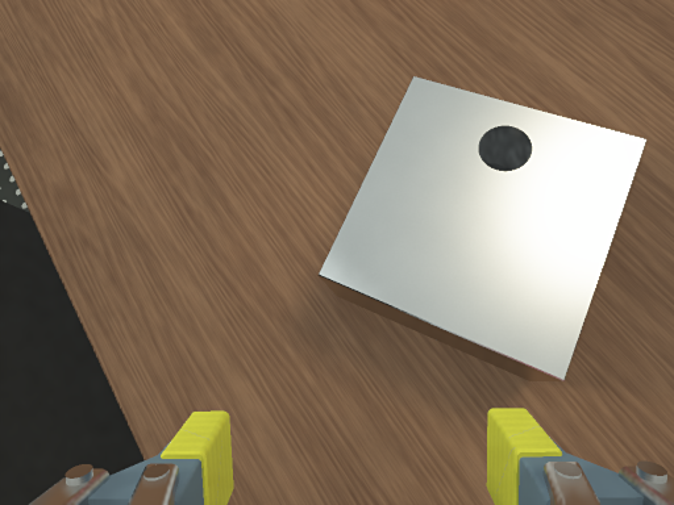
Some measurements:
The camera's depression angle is 71°.
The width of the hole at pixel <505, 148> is 0.024m.
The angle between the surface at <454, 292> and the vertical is 90°.
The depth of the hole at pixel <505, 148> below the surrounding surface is 0.038m.
